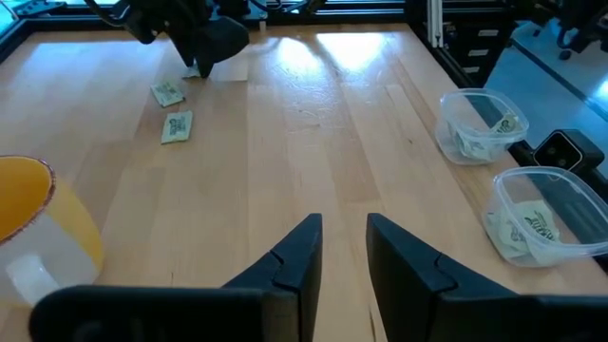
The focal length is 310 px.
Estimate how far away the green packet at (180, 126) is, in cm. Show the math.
Actual span: about 3.5 cm
Edges: (163, 129), (190, 125)
Apparent span = sqrt((190 - 163)^2 + (129 - 125)^2) = 27 px
Depth = focal length * actual span / apparent span = 310 * 3.5 / 27 = 40.2 cm
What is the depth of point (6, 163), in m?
0.22
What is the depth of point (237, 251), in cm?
28.6
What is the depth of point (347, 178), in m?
0.35
